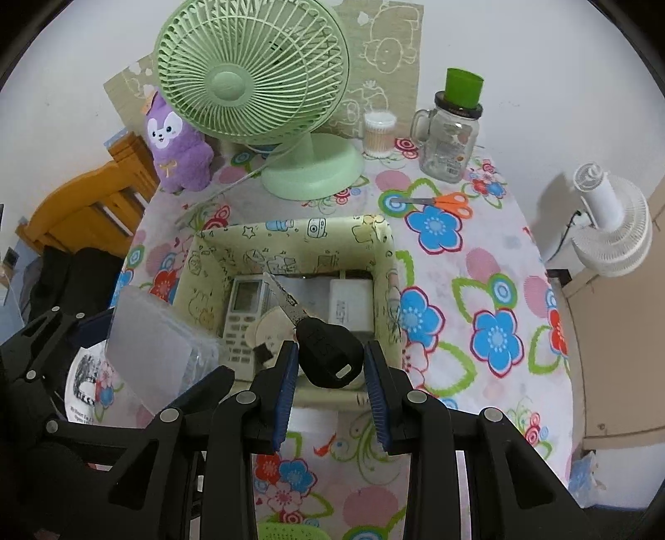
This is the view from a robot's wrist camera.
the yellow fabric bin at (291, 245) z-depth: 10 inches
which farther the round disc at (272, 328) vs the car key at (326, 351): The round disc
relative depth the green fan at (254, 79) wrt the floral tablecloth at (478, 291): -4 inches
